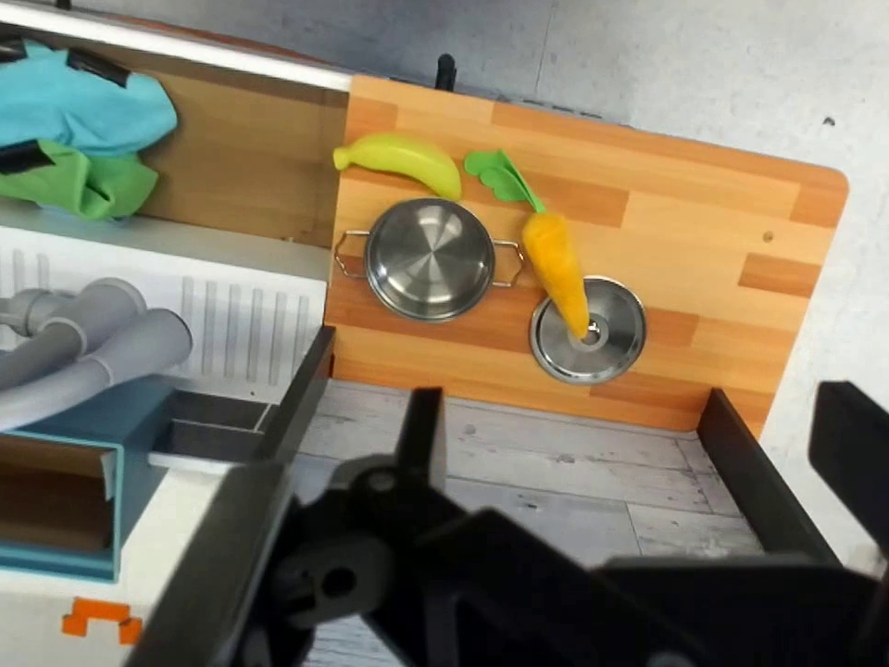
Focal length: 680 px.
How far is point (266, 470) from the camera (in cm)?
11.3
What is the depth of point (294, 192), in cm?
64.2
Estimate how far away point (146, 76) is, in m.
0.575
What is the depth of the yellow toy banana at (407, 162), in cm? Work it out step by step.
Actual size ≈ 9.0 cm
Edges: (345, 146), (460, 176)
Apparent size = √((460 − 345)² + (176 − 146)²) = 119 px
Depth = focal length × actual size ÷ apparent size = 680 × 9.0 ÷ 119 = 51.4 cm
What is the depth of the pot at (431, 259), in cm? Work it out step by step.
Actual size ≈ 10.1 cm
Edges: (392, 311), (464, 206)
Apparent size = √((464 − 392)² + (311 − 206)²) = 127 px
Depth = focal length × actual size ÷ apparent size = 680 × 10.1 ÷ 127 = 54.1 cm
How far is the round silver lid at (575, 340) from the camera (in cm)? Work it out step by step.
Actual size ≈ 10.2 cm
Edges: (536, 360), (642, 307)
Apparent size = √((642 − 536)² + (360 − 307)²) = 119 px
Depth = focal length × actual size ÷ apparent size = 680 × 10.2 ÷ 119 = 58.3 cm
